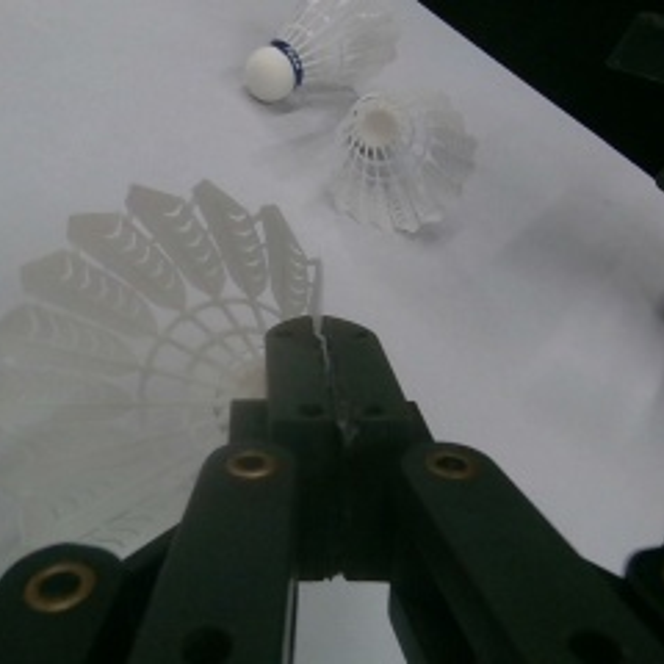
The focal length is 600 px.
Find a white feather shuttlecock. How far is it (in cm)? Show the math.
Pixel: (128, 347)
Opposite edges: (19, 511), (231, 201)
Size in the image = sqrt((231 - 19)**2 + (511 - 201)**2) = 376 px
Real size ~ 9.3 cm
Depth = focal length * real size / size in the image = 600 * 9.3 / 376 = 14.8 cm
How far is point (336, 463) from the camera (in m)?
0.08
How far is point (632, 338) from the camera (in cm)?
28.9
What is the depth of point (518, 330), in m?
0.26
